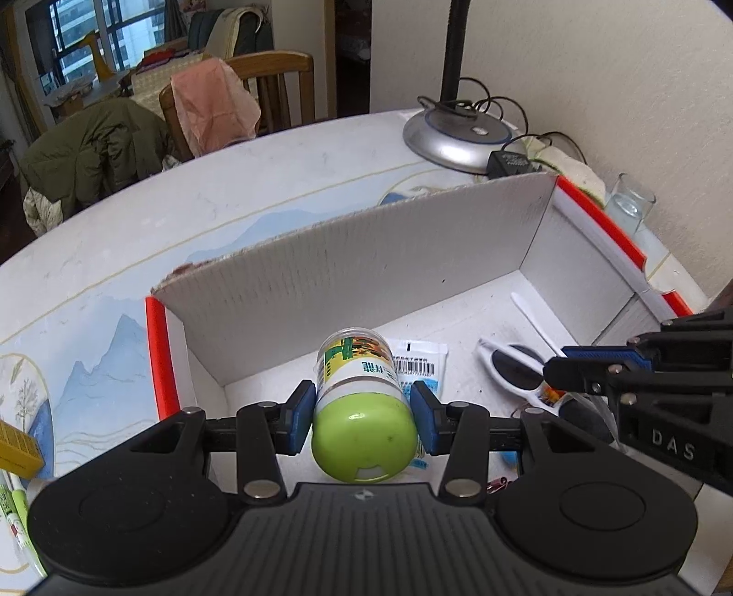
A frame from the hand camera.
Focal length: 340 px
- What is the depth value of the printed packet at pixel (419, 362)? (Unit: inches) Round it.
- 9 inches.
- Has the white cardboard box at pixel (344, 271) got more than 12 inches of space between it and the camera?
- No.
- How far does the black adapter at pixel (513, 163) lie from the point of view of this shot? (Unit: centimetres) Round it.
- 35 centimetres.
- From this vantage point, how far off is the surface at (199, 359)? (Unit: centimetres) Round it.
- 20 centimetres.
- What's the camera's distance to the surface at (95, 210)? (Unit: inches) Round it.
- 15 inches.
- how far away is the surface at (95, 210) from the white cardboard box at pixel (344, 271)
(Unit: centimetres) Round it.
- 43 centimetres.
